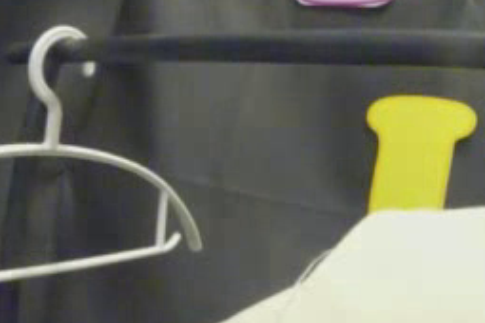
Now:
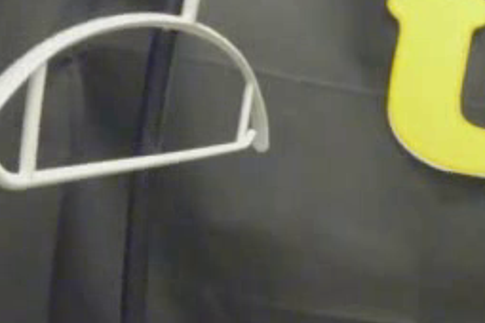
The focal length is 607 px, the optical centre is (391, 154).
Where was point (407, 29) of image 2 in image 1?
[386, 143]
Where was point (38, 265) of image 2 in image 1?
out of view
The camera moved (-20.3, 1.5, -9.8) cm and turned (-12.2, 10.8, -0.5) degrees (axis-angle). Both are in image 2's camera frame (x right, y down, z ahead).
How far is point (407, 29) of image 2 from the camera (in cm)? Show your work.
Match in image 1: (386, 143)
Lens distortion: too large to triangulate
Depth ≈ 94.5 cm
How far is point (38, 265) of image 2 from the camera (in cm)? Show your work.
Match in image 1: out of view, so can't triangulate
Depth ≈ 89.8 cm
